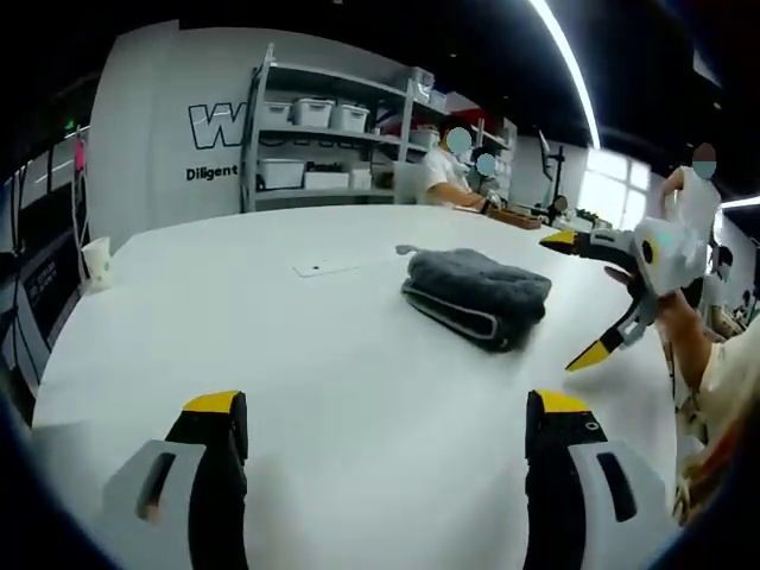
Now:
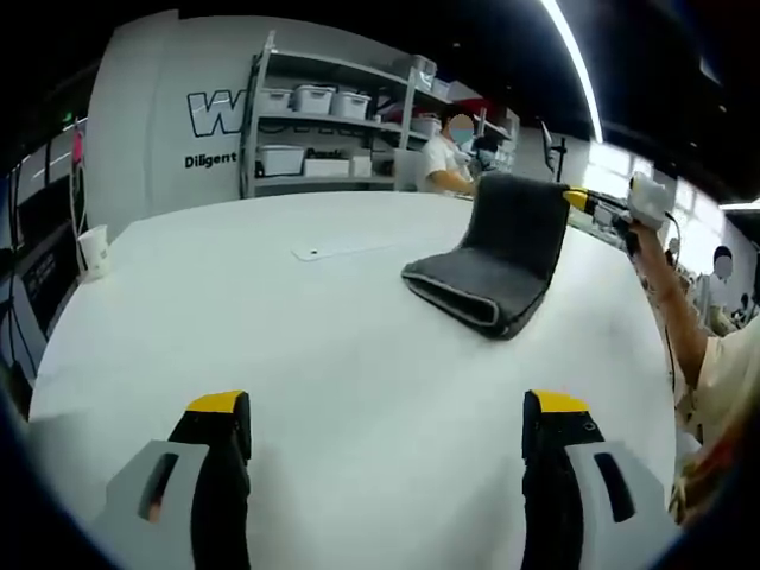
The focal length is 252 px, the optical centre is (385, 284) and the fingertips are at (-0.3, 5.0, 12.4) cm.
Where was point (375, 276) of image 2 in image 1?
[375, 291]
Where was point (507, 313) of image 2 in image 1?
[506, 326]
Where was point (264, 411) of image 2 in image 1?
[262, 425]
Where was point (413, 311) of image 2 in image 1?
[413, 326]
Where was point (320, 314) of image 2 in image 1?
[321, 329]
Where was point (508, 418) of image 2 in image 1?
[509, 427]
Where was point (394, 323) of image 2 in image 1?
[393, 338]
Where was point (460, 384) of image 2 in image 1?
[460, 396]
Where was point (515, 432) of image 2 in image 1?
[517, 438]
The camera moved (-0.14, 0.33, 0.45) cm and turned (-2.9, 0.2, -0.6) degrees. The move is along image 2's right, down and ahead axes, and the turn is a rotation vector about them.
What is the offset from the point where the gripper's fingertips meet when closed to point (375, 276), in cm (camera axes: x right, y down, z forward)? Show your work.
In image 1: (375, 291)
Lens distortion: small
With the camera's turn undone = (375, 291) rotated by (2.9, -0.2, 0.6) degrees = (374, 278)
Disparity in y = 278 - 276 = 2 px, too small to triangulate
Depth ≈ 35.4 cm
Right of the camera = (x - centre x) * depth / focal length = (375 - 385) * 35.4 / 252 = -1.4 cm
Down from the camera = (y - centre y) * depth / focal length = (276 - 284) * 35.4 / 252 = -1.1 cm
From the fingertips = (right, down, depth) - fingertips = (-1.4, -1.1, 35.4) - (-0.3, 5.0, 12.4) = (-1.1, -6.1, 23.0) cm
Between the fingers? no
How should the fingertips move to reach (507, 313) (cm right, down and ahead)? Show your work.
In image 1: (506, 326)
Lens distortion: small
With the camera's turn undone = (506, 326) rotated by (2.9, -0.2, 0.6) degrees = (504, 314)
Disparity in x = 504 - 507 = -3 px, too small to triangulate
Depth ≈ 25.1 cm
Right of the camera ≈ 13.4 cm
Down from the camera ≈ 3.2 cm
From the fingertips = (right, down, depth) - fingertips = (13.4, 3.2, 25.1) - (-0.3, 5.0, 12.4) = (13.7, -1.8, 12.7) cm
Between the fingers? no
